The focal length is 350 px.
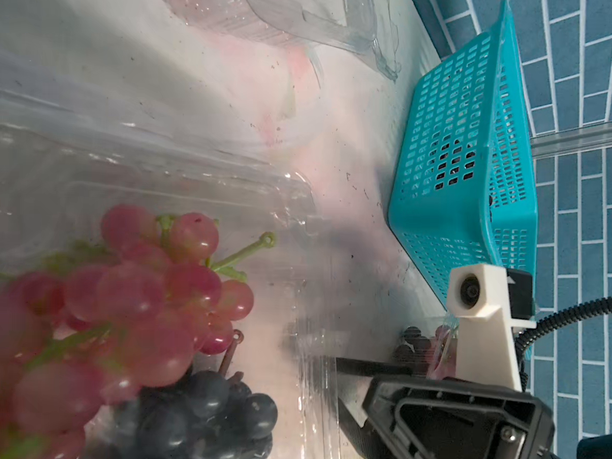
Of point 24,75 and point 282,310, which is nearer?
point 24,75

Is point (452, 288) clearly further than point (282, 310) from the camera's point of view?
No

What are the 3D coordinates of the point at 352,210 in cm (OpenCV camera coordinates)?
(4.1, -1.4, 29.9)

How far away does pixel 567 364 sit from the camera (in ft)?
1.865

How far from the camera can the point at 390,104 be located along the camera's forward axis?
14.41 inches

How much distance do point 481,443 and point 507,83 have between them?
40.4 centimetres

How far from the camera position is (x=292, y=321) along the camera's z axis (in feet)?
0.766

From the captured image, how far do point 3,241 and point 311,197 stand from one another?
16.5 cm

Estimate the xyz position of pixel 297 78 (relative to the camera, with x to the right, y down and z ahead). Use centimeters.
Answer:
(-0.3, -9.6, 26.0)

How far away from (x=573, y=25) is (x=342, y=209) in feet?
1.442

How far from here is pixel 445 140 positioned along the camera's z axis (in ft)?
1.041

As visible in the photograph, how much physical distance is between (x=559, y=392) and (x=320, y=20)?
70.2 cm

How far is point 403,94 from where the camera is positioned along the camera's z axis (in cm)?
39.2

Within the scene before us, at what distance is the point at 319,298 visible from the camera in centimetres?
25.7

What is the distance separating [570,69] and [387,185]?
42.0cm

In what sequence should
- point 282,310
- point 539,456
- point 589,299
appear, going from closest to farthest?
1. point 539,456
2. point 282,310
3. point 589,299

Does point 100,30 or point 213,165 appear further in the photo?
point 213,165

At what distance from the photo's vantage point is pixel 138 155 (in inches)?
6.82

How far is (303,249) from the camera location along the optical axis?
248 millimetres

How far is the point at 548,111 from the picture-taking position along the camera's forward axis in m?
0.613

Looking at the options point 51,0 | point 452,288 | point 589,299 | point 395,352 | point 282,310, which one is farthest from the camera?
point 589,299

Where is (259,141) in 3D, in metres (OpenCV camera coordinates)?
(-0.026, -0.048, 0.228)

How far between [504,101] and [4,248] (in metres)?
0.478
